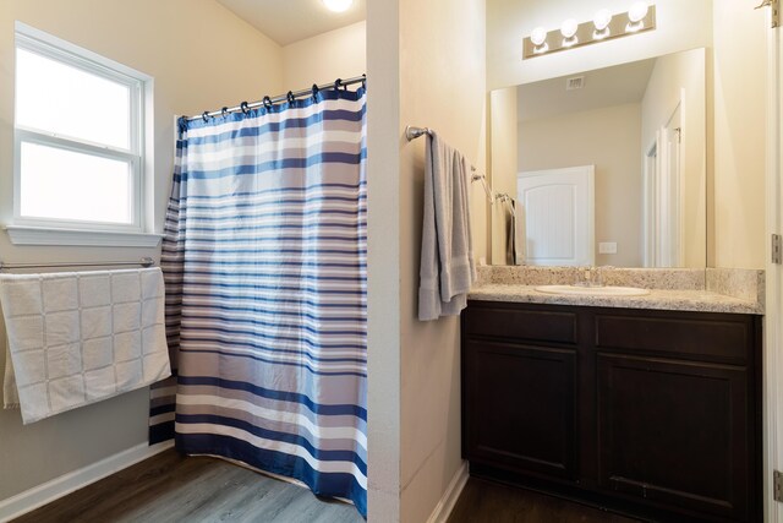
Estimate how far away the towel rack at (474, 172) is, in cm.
126.9
